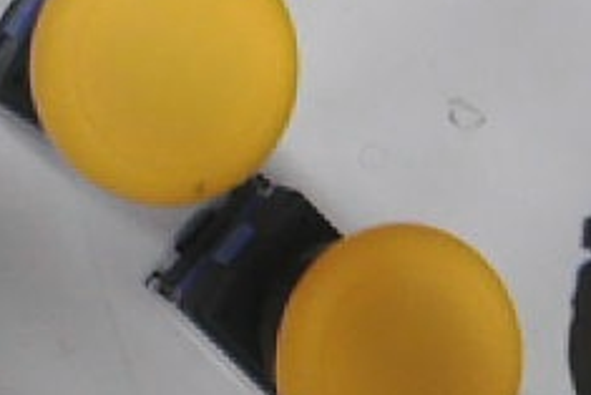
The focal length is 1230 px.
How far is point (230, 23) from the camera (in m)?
0.175
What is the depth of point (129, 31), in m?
0.171
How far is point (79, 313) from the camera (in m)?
0.241
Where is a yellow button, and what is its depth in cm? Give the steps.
Location: (167, 44)
Endpoints: (31, 67), (295, 67)
Size in pixels = 295 - 31 = 264 px
Real size ≈ 3.8 cm
Distance = focal length * real size / size in pixels = 1230 * 3.8 / 264 = 17.7 cm
